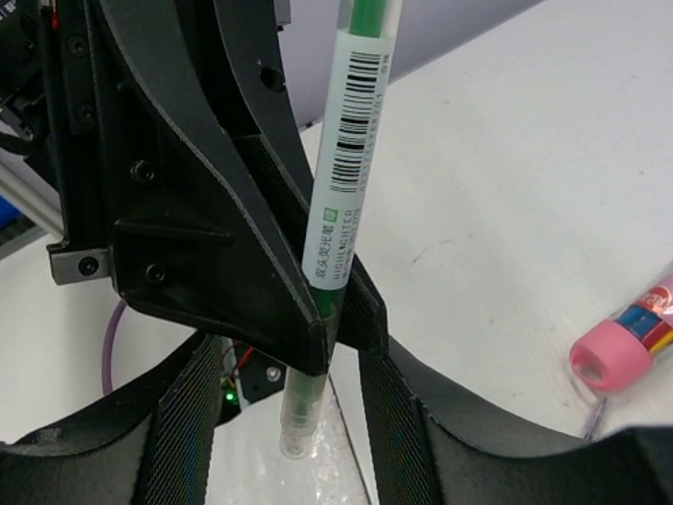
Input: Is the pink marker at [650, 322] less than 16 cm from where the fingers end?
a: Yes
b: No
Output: b
